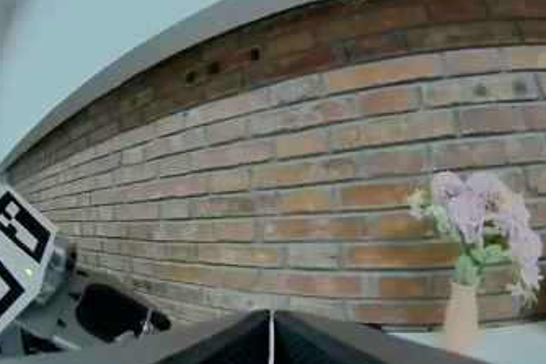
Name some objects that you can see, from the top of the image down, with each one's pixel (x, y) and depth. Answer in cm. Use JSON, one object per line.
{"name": "purple flower bouquet", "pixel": [489, 222], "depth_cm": 23.4}
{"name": "pink vase", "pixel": [460, 324], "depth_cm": 30.8}

